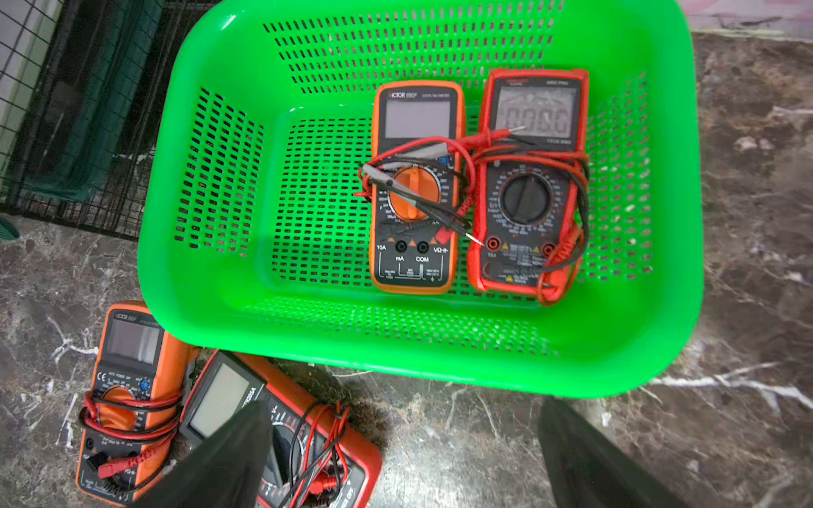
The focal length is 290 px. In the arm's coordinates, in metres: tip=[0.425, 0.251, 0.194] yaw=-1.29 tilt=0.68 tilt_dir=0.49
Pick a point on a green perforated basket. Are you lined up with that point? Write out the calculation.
Green perforated basket: pixel (417, 365)
Spot straight below the gripper: (426, 372)
Offset right in the image: about -0.006 m
Offset up in the image: about 0.004 m
Image right, in the arm's axes = (cos(yaw), sin(yaw)) = (cos(-1.29), sin(-1.29)) = (0.277, -0.961)
Image up, in the arm's axes = (-sin(yaw), cos(yaw)) = (0.961, 0.277)
Move = offset right * image right + offset up * image up = -0.006 * (0.277, -0.961) + 0.004 * (0.961, 0.277) = (0.002, 0.007) m
New position = tip + move = (0.425, 0.251) + (0.002, 0.007) = (0.427, 0.258) m
Length of the move = sqrt(0.002^2 + 0.007^2) = 0.007 m
Lined up (within 0.02 m)? 0.007 < 0.02, so yes
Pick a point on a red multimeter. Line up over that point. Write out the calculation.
Red multimeter: pixel (528, 185)
Spot straight below the gripper: (426, 372)
Offset right in the image: about 0.074 m
Offset up in the image: about 0.122 m
Image right, in the arm's axes = (cos(yaw), sin(yaw)) = (cos(-1.29), sin(-1.29)) = (0.277, -0.961)
Image up, in the arm's axes = (-sin(yaw), cos(yaw)) = (0.961, 0.277)
Move = offset right * image right + offset up * image up = 0.074 * (0.277, -0.961) + 0.122 * (0.961, 0.277) = (0.138, -0.037) m
New position = tip + move = (0.425, 0.251) + (0.138, -0.037) = (0.563, 0.214) m
Length of the move = sqrt(0.138^2 + (-0.037)^2) = 0.143 m
Lined up already (within 0.02 m)? 0.143 >= 0.02, so no
